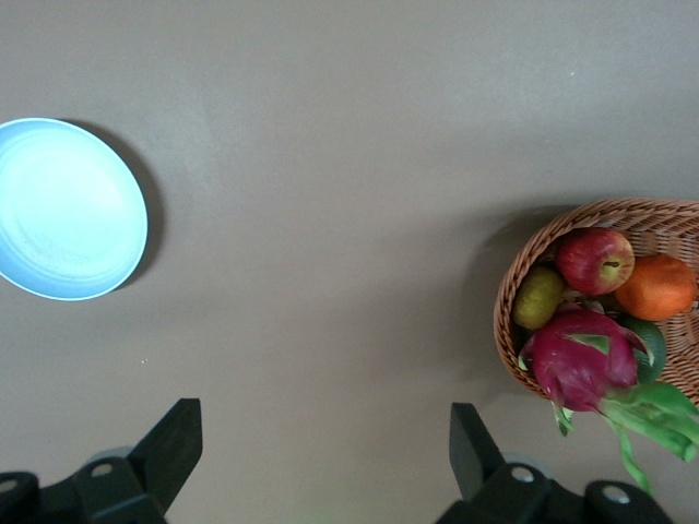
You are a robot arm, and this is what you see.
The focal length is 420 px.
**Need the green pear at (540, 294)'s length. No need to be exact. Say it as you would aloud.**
seven centimetres

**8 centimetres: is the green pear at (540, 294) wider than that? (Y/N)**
N

